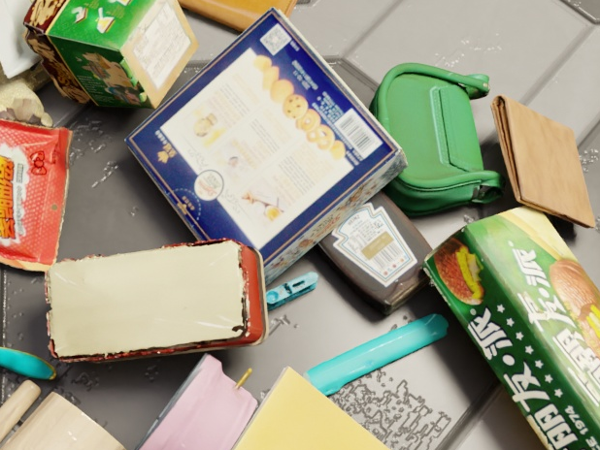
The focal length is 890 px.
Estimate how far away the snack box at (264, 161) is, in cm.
78.0
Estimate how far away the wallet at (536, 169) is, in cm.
80.7
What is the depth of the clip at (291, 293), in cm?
78.9
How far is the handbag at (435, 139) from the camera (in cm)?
81.8
